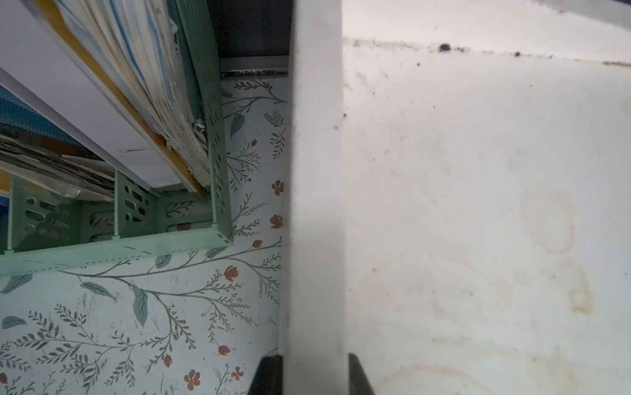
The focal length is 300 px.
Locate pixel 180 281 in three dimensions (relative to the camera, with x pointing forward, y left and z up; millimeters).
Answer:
(321, 150, -87)

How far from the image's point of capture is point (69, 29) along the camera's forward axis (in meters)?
0.12

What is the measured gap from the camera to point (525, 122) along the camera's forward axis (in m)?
0.13

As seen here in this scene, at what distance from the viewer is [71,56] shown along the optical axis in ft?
0.41

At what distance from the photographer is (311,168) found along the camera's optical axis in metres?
0.08

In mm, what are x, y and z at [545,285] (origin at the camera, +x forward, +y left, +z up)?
(117, -88, -32)

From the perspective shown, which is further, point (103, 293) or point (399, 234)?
point (103, 293)

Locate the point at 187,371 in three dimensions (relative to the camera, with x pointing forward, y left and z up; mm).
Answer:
(300, 132, -168)

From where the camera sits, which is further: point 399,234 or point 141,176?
point 141,176

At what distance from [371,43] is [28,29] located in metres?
0.15

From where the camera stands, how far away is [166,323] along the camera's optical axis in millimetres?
310

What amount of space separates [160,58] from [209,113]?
134 millimetres

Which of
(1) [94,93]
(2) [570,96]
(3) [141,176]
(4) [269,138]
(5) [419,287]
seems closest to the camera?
(5) [419,287]

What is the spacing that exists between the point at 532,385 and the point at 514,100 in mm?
106

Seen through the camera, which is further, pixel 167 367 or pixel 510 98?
pixel 167 367

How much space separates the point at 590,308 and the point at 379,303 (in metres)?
0.09

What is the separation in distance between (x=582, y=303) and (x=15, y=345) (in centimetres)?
45.5

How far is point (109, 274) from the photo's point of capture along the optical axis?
31.5 centimetres

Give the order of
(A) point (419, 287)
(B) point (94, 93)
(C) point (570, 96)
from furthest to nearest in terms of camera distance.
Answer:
(B) point (94, 93) → (C) point (570, 96) → (A) point (419, 287)

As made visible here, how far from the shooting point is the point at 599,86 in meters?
0.14

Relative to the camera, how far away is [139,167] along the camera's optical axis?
0.27 m

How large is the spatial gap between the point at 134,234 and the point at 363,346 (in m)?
0.26

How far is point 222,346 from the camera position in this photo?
1.016 ft
